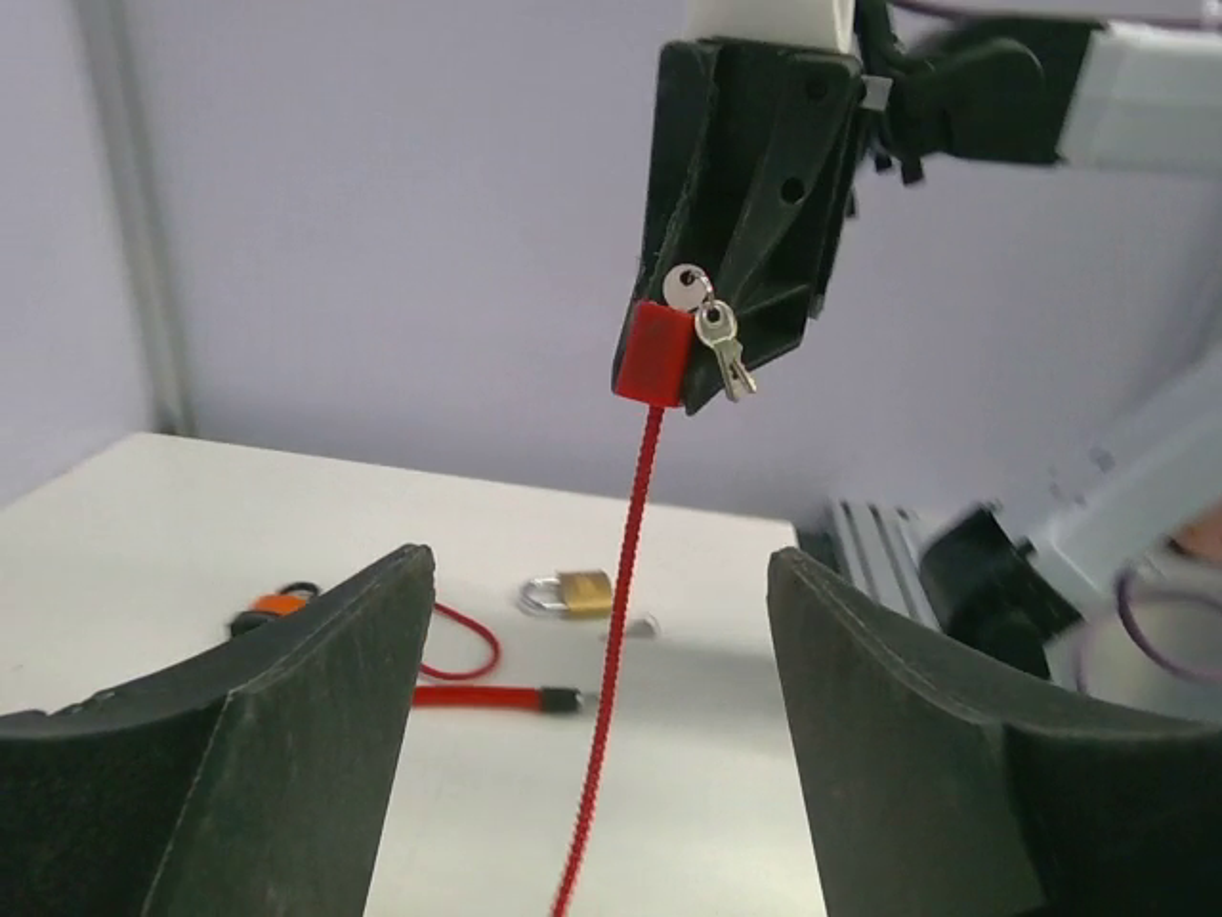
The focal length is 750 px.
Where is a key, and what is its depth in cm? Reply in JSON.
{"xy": [715, 316], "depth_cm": 23.8}
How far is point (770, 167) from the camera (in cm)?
24.7
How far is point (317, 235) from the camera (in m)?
0.739
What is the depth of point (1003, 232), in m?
0.663
